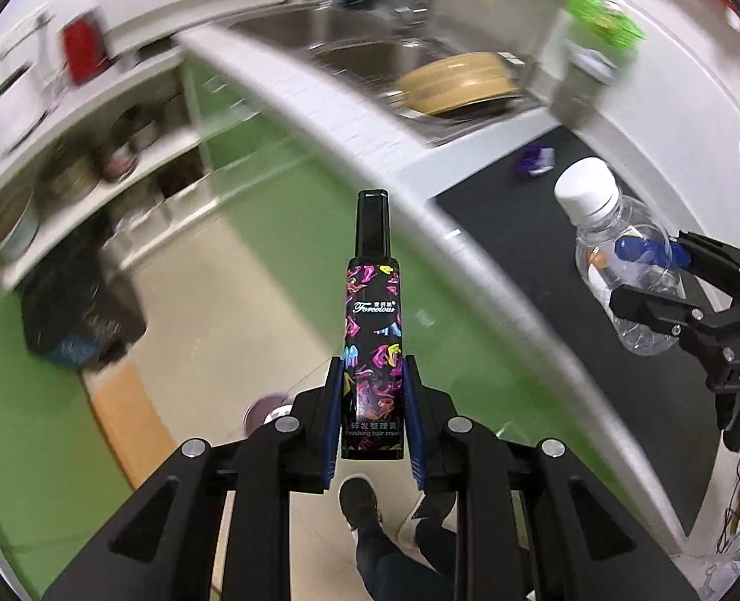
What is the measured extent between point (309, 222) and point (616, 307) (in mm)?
470

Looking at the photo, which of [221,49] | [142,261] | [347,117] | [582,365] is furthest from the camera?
[142,261]

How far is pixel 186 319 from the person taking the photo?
1002mm

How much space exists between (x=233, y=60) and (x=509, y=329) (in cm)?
58.5

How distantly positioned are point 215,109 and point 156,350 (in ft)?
2.800

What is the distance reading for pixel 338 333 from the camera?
0.823 metres

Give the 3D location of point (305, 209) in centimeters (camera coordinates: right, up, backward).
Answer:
(-10.6, 14.9, -48.4)

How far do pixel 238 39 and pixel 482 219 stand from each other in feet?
2.004

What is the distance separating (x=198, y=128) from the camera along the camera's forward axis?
76.7 centimetres

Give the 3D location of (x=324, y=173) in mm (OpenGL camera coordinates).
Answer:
(-56, 157, -357)

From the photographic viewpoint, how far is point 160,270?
3.470ft

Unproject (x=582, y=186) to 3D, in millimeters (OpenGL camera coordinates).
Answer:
(94, 49, -106)

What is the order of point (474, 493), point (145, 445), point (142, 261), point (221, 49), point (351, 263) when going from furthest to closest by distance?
point (142, 261) > point (145, 445) > point (221, 49) > point (351, 263) > point (474, 493)

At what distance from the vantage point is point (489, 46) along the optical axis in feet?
1.635

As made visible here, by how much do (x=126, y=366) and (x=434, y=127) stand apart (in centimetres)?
123.0

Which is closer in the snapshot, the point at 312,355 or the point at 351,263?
the point at 351,263

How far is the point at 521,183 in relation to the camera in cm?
32.4

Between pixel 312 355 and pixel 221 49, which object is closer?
pixel 221 49

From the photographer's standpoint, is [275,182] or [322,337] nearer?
[275,182]

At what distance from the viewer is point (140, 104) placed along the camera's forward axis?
2.351ft

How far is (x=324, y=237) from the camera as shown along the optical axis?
0.494 metres

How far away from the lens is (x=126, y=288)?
2.990ft

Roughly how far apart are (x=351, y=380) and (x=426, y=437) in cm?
4.1
